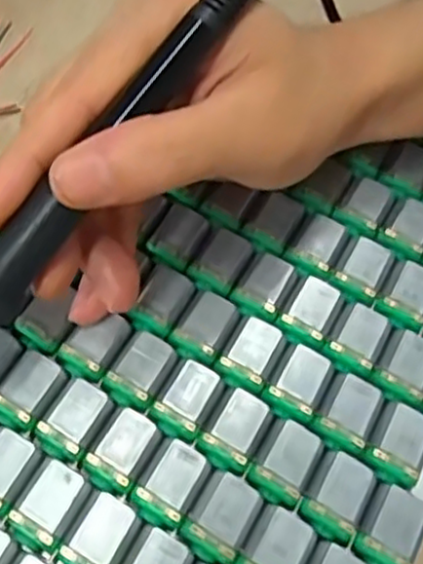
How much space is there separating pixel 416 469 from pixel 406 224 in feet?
0.313

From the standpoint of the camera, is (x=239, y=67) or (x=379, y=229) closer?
(x=239, y=67)

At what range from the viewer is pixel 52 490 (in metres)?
0.230

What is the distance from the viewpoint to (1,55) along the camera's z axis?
32.1 centimetres

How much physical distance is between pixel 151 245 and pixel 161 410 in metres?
0.065

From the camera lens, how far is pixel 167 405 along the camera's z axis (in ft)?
0.808

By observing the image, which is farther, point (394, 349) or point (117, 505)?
point (394, 349)

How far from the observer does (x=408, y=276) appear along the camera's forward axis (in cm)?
28.3

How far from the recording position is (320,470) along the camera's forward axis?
250 mm

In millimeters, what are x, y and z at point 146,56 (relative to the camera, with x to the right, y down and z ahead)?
(-19, -67, 202)

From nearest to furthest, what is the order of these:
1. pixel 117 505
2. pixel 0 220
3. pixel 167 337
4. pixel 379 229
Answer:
pixel 0 220
pixel 117 505
pixel 167 337
pixel 379 229

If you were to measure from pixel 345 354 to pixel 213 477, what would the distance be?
6.6 cm

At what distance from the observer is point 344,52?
0.247 m

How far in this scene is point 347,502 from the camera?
24.2cm

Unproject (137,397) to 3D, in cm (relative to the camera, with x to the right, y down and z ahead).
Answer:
(-2.6, 4.0, 24.7)

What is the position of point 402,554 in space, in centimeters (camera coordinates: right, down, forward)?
(5.9, 8.5, 23.6)

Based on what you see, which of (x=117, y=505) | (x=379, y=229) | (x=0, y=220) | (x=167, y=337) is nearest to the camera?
(x=0, y=220)

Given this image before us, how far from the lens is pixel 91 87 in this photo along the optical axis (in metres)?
0.198

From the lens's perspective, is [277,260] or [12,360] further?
[277,260]

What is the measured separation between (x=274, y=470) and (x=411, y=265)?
0.325 feet

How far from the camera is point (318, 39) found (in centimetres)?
23.6

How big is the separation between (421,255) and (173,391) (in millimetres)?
113

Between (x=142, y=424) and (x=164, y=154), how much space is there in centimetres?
9.8
